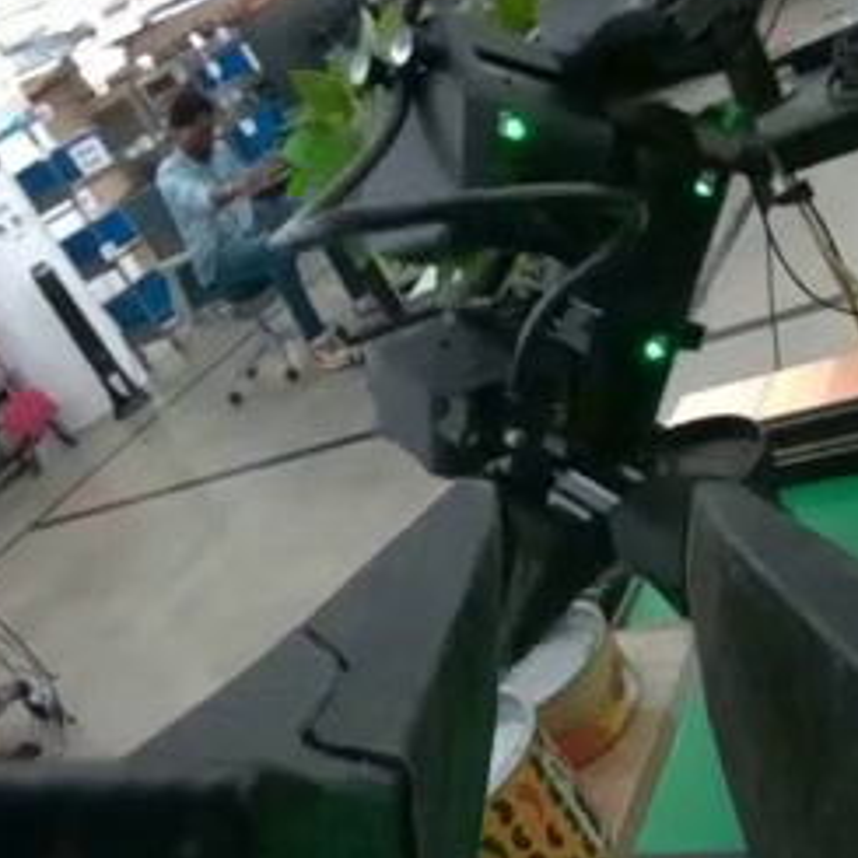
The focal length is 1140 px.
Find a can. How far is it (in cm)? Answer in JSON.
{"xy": [572, 677], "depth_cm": 42.2}
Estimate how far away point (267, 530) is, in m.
3.611
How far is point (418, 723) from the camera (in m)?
0.062
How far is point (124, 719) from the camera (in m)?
2.915
